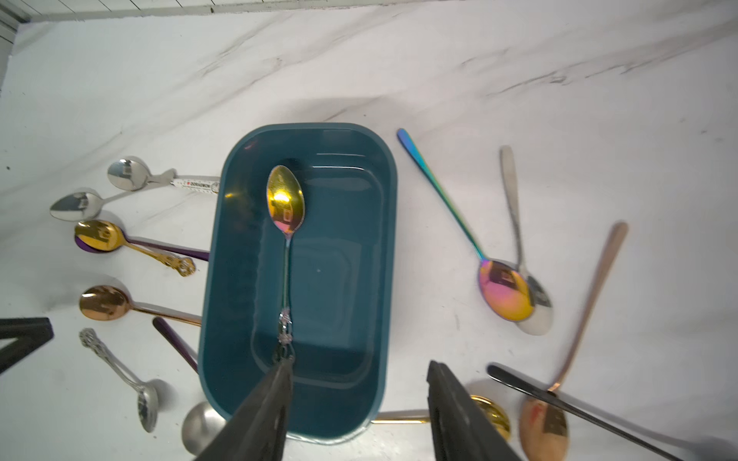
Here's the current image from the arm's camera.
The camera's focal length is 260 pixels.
How deep is the storage box at [347, 247] relative to the fingertips, in the gripper's pointing direction? about 0.178 metres
Does the storage box at [347, 247] sit on the left-hand side of the gripper in this picture? Write 1 for yes and 0 for no. 1
